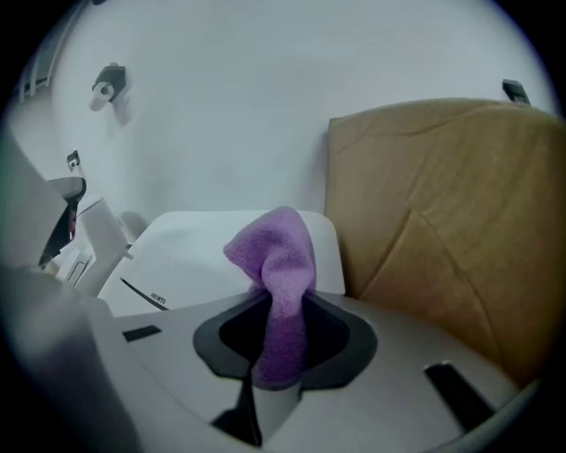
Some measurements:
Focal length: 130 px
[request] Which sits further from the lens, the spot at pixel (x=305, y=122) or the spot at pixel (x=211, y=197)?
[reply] The spot at pixel (x=211, y=197).
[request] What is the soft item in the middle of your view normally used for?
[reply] Wiping and cleaning surfaces
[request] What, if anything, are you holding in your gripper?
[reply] I'm holding a purple cloth.
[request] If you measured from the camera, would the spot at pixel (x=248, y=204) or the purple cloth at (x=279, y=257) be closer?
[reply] The purple cloth at (x=279, y=257).
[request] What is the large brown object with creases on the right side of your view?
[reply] A piece of cardboard
